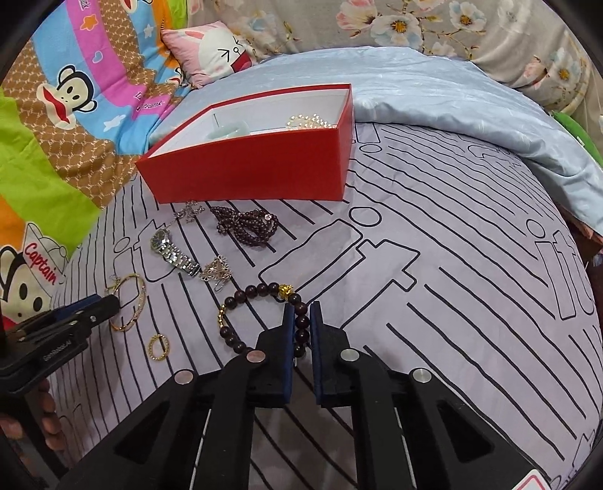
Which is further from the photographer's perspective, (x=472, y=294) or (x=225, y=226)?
(x=225, y=226)

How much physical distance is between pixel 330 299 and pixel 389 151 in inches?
7.42

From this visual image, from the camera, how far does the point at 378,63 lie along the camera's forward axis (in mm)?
530

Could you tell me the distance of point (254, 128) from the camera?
329 millimetres

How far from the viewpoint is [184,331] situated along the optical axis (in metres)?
0.14

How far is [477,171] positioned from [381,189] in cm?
13.0

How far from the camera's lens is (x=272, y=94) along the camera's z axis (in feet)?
0.93

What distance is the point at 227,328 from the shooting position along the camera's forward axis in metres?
0.14

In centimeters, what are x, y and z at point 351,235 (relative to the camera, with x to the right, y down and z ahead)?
(3.5, -1.3, 16.9)

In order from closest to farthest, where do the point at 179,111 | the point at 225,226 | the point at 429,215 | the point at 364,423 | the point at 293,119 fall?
the point at 364,423, the point at 429,215, the point at 225,226, the point at 293,119, the point at 179,111

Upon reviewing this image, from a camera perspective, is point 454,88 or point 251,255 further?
point 454,88

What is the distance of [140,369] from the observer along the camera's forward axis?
5.03 inches

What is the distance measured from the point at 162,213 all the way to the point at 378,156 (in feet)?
0.83

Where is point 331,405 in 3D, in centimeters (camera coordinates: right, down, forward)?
(1.0, 5.0, 6.5)

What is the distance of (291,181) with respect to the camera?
0.617ft

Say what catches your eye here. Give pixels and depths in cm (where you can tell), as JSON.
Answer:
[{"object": "pearl bracelet", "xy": [307, 121]}, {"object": "dark bead bracelet", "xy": [245, 294]}, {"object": "light blue blanket", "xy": [470, 101], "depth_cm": 28.2}, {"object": "pale green bangle", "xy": [228, 131]}]

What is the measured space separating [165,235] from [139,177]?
0.24 metres

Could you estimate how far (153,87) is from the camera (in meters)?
0.51
